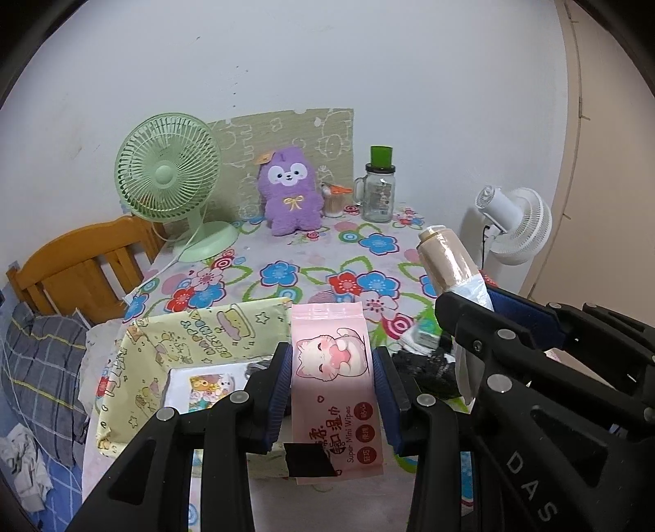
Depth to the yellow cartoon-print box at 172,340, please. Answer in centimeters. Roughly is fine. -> ~24 centimeters
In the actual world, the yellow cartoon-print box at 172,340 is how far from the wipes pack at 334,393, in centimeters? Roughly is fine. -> ~23 centimeters
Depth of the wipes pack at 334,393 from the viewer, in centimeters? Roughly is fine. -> ~11 centimeters
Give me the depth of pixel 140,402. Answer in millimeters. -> ~189 millimeters
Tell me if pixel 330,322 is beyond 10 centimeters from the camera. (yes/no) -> Yes
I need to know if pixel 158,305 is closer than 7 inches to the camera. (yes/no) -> No
